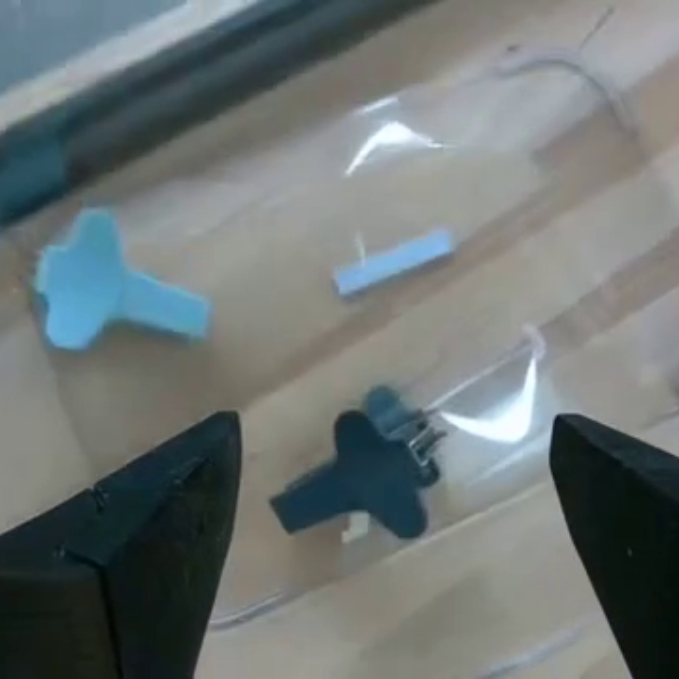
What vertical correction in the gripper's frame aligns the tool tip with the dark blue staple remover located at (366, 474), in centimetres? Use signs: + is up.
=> -3.4
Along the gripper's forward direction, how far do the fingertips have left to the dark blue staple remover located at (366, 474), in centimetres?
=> 4.7
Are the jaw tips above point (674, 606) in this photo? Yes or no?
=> yes
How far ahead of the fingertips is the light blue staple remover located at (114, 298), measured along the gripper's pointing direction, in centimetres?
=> 6.7
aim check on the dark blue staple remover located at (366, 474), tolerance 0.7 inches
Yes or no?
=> no
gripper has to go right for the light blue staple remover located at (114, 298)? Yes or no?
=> no
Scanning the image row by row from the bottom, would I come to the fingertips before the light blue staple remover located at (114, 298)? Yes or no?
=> yes
